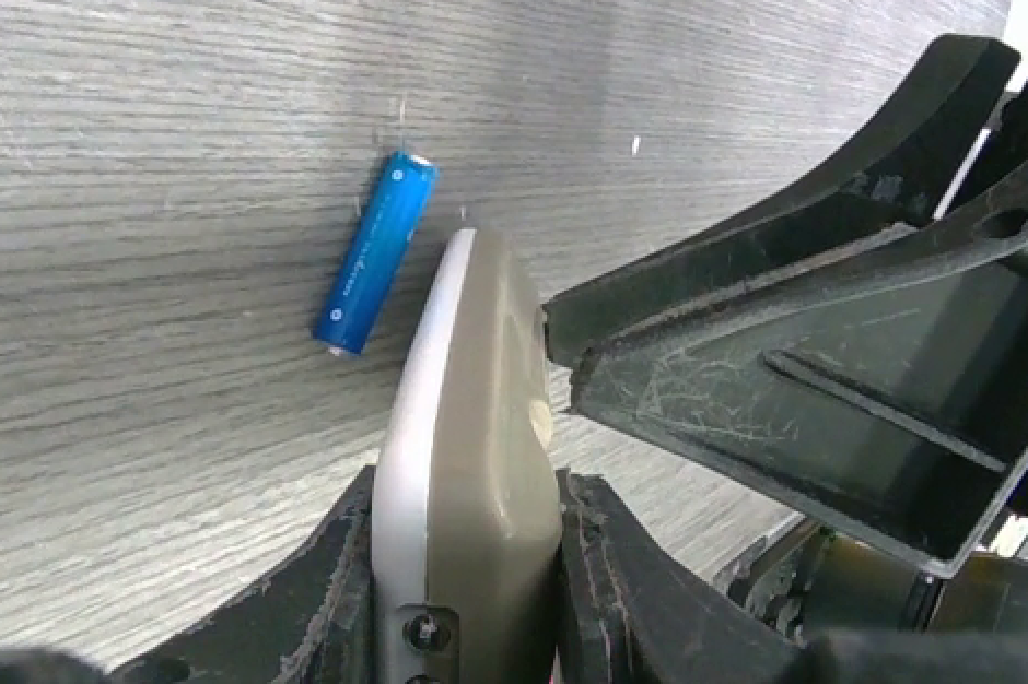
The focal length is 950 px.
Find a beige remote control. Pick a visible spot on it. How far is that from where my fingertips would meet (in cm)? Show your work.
Where the fingertips would meet: pixel (481, 492), depth ≈ 14.9 cm
Beige remote control: pixel (473, 396), depth ≈ 11.8 cm
Ahead = object depth − fingertip depth = 11.8 − 14.9 = -3.1 cm
Right of the fingertips ≈ 0.0 cm
Down from the fingertips ≈ -1.6 cm
Distance = √(ahead² + right² + down²) = √((-3.1)² + 0.0² + (-1.6)²) = 3.5 cm
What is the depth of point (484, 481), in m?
0.102
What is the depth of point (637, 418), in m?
0.175
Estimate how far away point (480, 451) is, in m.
0.106
